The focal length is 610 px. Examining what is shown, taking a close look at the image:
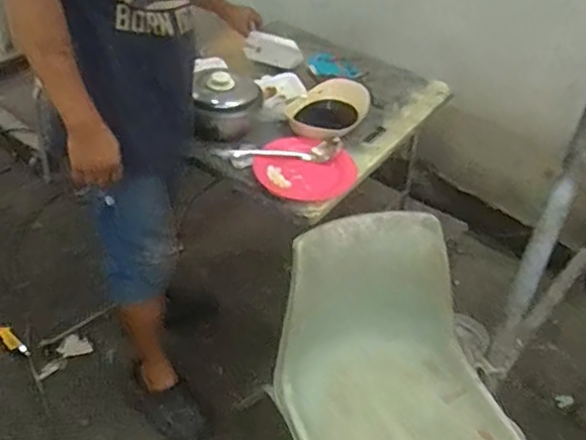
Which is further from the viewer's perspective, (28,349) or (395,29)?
(395,29)

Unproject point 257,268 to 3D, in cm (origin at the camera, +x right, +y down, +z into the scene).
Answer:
(-11.8, 16.1, 202.4)

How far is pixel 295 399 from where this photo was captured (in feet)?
4.218

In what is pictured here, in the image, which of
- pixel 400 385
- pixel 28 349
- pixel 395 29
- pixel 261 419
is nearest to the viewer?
pixel 400 385

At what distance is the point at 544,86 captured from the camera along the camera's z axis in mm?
2095

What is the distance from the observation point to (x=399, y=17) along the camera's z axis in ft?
7.823

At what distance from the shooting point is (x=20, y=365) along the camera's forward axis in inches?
68.31

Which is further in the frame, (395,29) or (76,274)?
(395,29)

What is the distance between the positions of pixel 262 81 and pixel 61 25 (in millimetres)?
692

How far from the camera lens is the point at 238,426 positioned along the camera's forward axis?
1.571m

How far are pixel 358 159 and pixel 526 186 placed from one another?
1030mm

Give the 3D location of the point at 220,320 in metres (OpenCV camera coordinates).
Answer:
(-0.218, 0.300, 1.809)

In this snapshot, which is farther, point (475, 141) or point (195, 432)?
point (475, 141)

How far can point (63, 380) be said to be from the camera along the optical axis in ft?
5.593

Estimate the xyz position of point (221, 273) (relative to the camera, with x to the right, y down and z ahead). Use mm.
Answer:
(-242, 179, 2043)

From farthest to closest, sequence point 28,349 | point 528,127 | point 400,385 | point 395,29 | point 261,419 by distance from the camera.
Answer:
1. point 395,29
2. point 528,127
3. point 28,349
4. point 261,419
5. point 400,385

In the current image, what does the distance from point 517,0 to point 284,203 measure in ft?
4.296

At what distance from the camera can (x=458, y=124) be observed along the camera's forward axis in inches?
90.36

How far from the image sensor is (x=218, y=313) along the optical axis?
186.1 cm

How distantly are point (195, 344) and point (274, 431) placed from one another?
0.353 meters

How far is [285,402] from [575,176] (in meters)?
0.764

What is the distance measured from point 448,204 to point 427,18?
29.12 inches

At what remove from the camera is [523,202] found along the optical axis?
7.620ft
